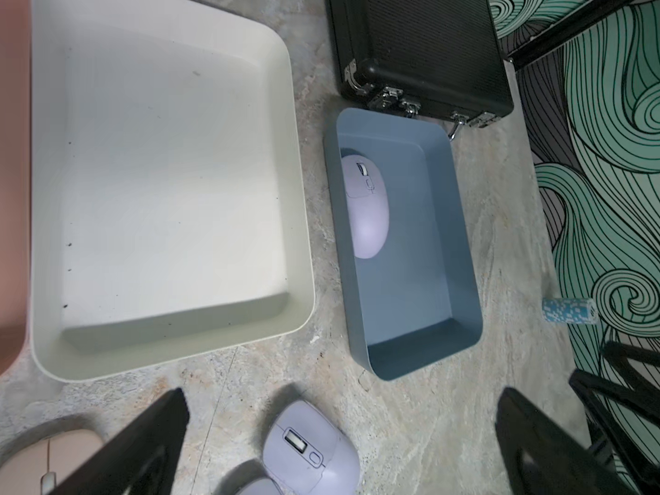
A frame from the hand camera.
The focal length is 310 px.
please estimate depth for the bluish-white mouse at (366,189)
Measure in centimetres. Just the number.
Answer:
33.1
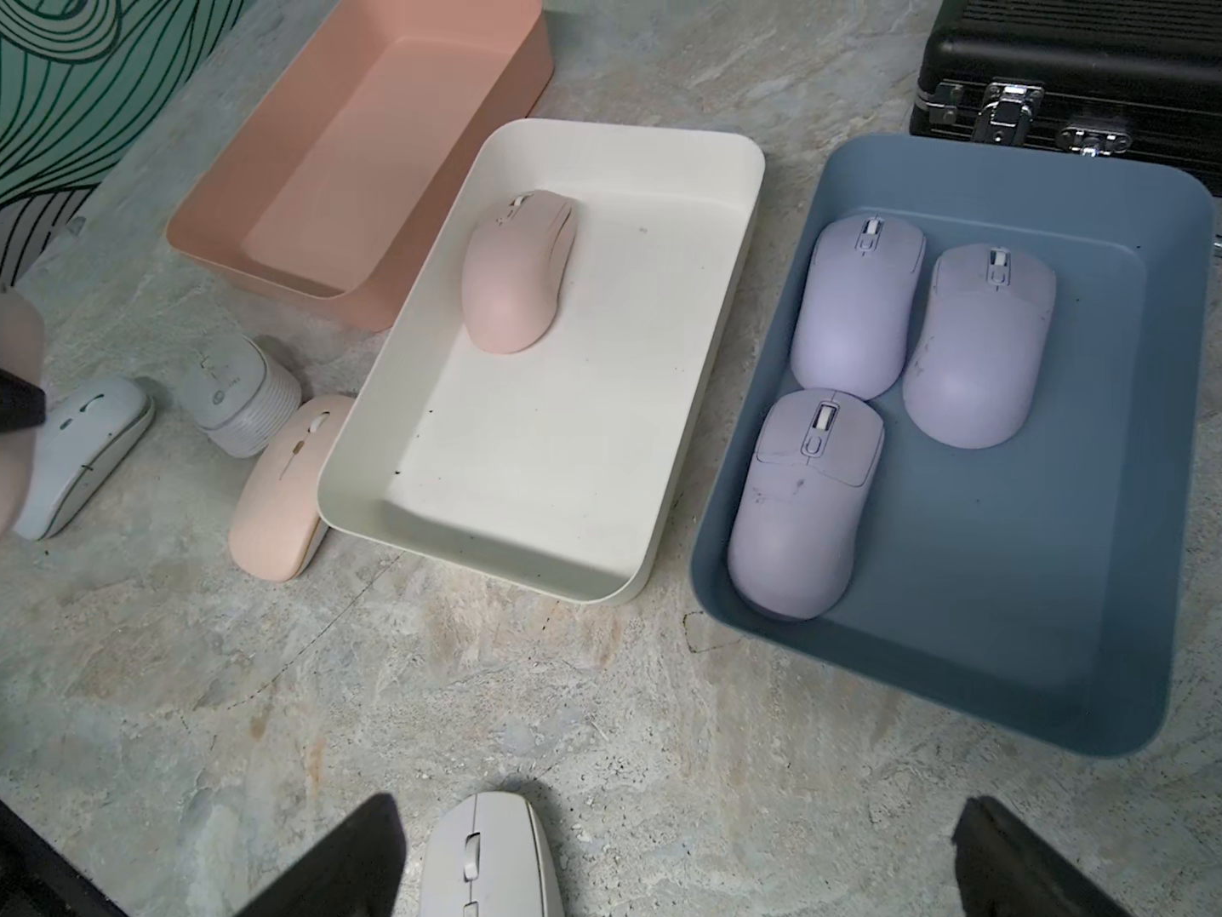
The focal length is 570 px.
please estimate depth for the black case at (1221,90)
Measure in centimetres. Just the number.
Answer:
27.2
